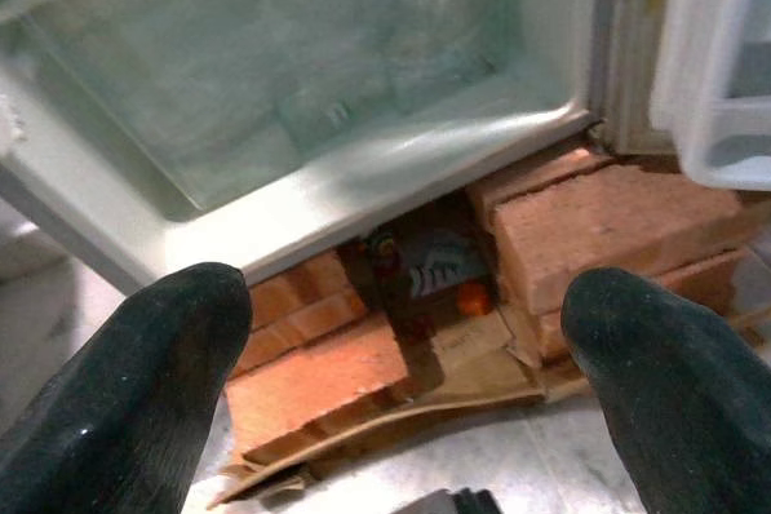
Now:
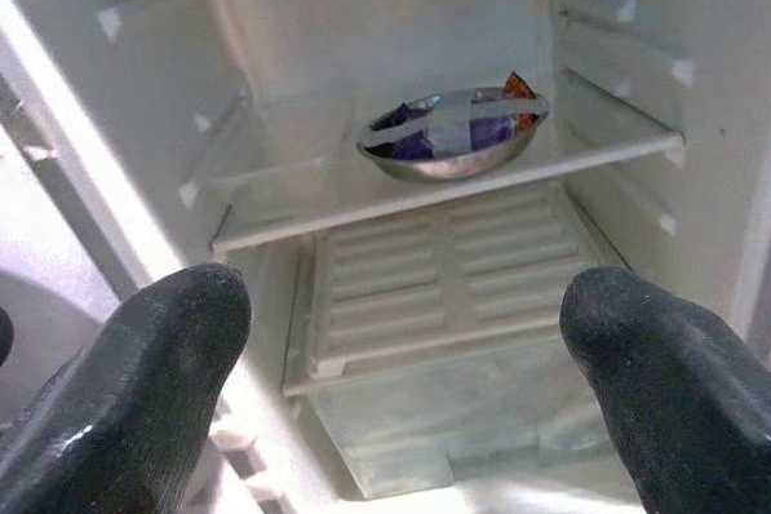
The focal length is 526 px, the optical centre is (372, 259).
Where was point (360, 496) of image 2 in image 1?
[191, 208]
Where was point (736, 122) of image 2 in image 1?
out of view
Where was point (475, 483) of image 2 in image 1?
[329, 157]
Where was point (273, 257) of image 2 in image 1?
out of view
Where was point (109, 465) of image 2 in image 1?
on the gripper
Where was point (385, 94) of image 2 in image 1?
out of view
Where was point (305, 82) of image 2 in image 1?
out of view
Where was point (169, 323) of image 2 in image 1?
on the gripper
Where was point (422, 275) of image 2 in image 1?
out of view
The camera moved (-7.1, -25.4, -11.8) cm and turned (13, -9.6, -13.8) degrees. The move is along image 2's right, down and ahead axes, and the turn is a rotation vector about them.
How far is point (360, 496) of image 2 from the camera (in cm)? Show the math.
Same point in image 1: (191, 208)
Lens distortion: small
Without the rotation = (191, 208) rotated by (-13, 9.6, 13.8) degrees = (287, 297)
Parallax in y = 297 - 496 = -199 px
Pixels from centre = 297 - 259 = 38 px
Depth = (focal length * move down - pixels from centre * move ahead) / parallax = (526 * (-25.4) - 38 * (-11.8)) / (-199) = (-13360.4 - (-448.4)) / (-199) = -12912 / (-199) = 64.9 cm
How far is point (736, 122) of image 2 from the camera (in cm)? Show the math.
Same point in image 1: out of view, so can't triangulate
Depth ≈ 33.8 cm
